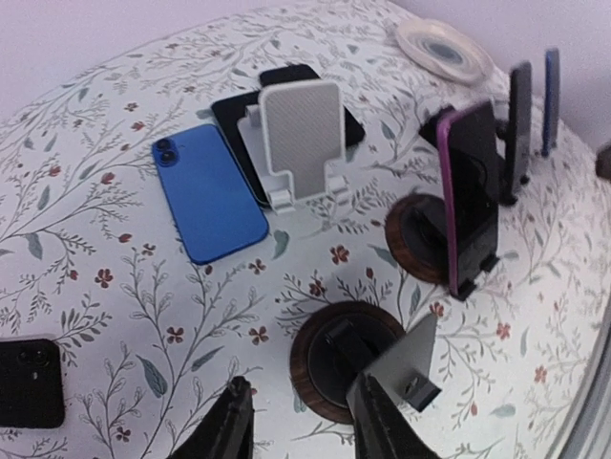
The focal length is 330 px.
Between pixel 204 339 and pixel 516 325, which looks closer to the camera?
pixel 204 339

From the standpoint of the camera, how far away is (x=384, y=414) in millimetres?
68

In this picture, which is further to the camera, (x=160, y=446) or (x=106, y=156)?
(x=106, y=156)

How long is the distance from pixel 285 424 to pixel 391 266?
15.2 centimetres

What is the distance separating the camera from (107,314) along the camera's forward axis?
8.54 inches

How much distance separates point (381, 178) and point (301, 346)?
18.2cm

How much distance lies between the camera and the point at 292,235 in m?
0.272

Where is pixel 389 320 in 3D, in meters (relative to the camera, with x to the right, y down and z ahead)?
(0.066, 0.073, 0.237)

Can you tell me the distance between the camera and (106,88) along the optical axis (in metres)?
0.349

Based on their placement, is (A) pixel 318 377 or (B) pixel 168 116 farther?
(B) pixel 168 116

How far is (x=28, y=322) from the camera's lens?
19.9cm

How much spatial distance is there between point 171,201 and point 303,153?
0.122m

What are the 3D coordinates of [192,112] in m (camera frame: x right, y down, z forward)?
(-0.123, -0.125, 0.335)

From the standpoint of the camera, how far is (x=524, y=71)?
247 millimetres

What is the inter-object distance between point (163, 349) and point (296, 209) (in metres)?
0.160

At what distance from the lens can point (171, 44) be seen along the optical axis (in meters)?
0.410

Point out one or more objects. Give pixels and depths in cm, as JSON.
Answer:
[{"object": "pink-edged phone", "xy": [470, 196], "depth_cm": 21.0}, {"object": "blue phone", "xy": [210, 191], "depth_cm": 27.7}, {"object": "white stand", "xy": [301, 139], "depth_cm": 23.7}]

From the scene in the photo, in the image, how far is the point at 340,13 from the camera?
1.706 feet
